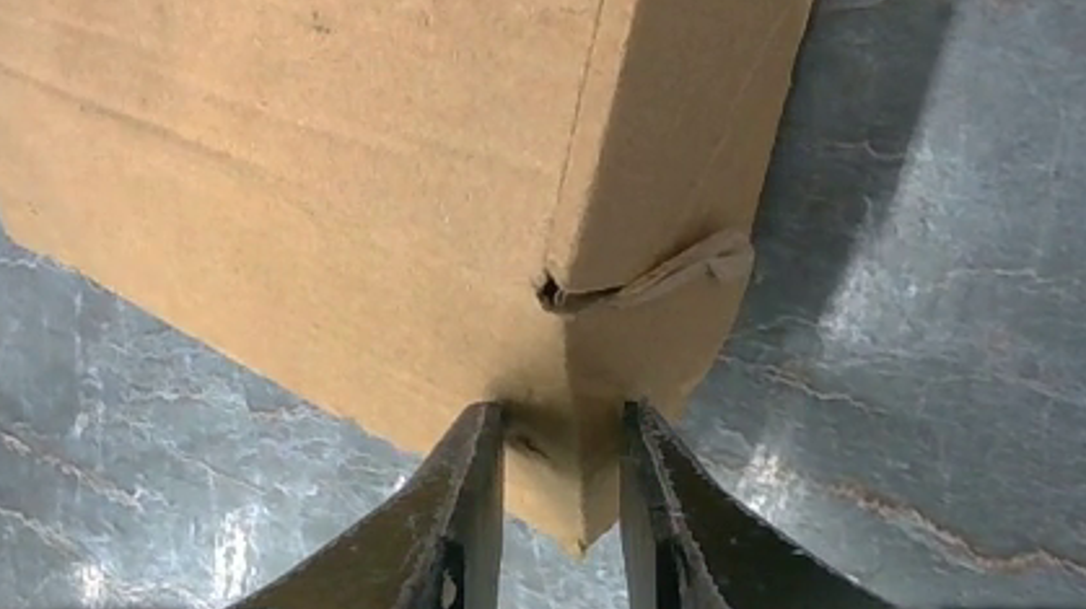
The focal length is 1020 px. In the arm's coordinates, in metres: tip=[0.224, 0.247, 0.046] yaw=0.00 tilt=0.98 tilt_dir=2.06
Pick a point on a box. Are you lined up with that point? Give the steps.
Box: at (361, 14)
Spot straight below the gripper: (558, 431)
Error right in the picture ~ -0.018 m
Error up in the picture ~ 0.059 m
Picture right, in the arm's axes = (cos(yaw), sin(yaw)) = (cos(0.00), sin(0.00)) = (1.000, 0.000)
Picture up, in the arm's axes = (-sin(yaw), cos(yaw)) = (0.000, 1.000)
Move = error right * picture right + error up * picture up = -0.018 * (1.000, 0.000) + 0.059 * (0.000, 1.000) = (-0.018, 0.059) m
Target = tip + move = (0.224, 0.247) + (-0.018, 0.059) = (0.206, 0.306) m
Length of the move = sqrt((-0.018)**2 + 0.059**2) = 0.062 m
Lined up (within 0.02 m)? 0.062 >= 0.02, so no
